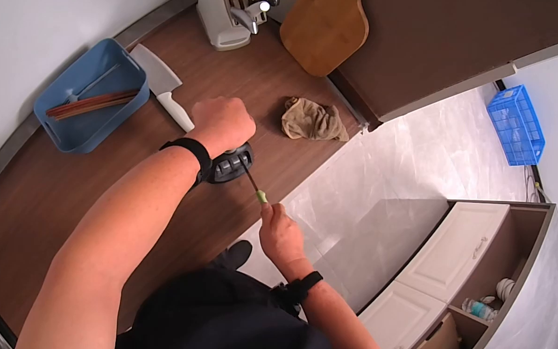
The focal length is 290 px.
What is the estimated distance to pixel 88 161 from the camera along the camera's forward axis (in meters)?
0.548

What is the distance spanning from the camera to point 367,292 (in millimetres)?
1530

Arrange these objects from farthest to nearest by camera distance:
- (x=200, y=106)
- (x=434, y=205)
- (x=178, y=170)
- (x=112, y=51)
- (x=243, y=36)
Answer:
(x=434, y=205) > (x=243, y=36) > (x=112, y=51) > (x=200, y=106) > (x=178, y=170)

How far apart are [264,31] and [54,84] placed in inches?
20.45

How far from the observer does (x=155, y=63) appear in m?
0.608

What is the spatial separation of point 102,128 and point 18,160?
266mm

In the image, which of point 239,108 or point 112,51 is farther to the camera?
point 112,51

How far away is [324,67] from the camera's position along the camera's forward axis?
2.140 ft

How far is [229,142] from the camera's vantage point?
402 millimetres

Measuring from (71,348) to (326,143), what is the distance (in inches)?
25.68

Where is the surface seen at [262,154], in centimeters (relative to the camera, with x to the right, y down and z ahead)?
(-3.6, -4.7, 65.6)

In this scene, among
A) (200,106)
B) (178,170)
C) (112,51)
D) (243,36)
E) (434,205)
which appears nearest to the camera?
(178,170)

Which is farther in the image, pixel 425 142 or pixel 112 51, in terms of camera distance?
pixel 425 142

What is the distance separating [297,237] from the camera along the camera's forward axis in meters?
0.517

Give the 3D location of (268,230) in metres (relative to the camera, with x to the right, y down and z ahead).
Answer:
(-0.019, 0.102, 0.517)

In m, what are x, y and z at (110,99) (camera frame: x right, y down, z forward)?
(-0.370, -0.185, 0.558)

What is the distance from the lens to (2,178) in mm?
469

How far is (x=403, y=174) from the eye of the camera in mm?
1670

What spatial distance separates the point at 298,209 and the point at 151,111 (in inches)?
38.87

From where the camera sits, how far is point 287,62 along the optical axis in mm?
699

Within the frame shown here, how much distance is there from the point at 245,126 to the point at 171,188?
0.559 feet

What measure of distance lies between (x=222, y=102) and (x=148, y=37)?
38.9cm
